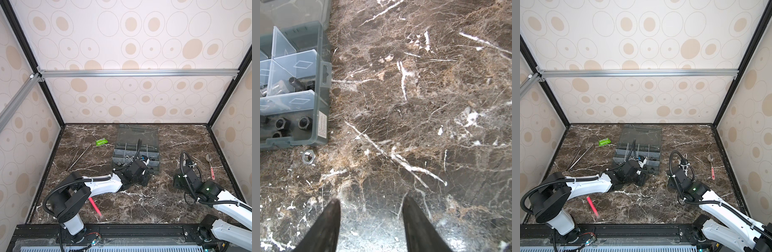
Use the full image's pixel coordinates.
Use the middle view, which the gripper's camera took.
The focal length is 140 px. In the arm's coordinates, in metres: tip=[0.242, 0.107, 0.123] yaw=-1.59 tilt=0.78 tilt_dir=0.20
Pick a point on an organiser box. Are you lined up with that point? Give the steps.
Organiser box: at (325, 103)
Spot straight below the gripper: (388, 186)
Offset right in the picture ≈ -0.094 m
Offset up in the picture ≈ 0.119 m
Picture right, in the arm's axes = (cos(yaw), sin(yaw)) = (cos(-1.59), sin(-1.59)) = (-0.019, -1.000)
Picture up, in the arm's axes = (-sin(yaw), cos(yaw)) = (1.000, -0.019)
Move = offset right × picture right + offset up × picture up = -0.094 × (-0.019, -1.000) + 0.119 × (1.000, -0.019) = (0.121, 0.092) m
Target = tip + move = (0.242, 0.107) + (0.121, 0.092) = (0.363, 0.199) m
Distance to move = √(0.121² + 0.092²) = 0.152 m
Lined up (within 0.02 m)? 0.152 ≥ 0.02, so no
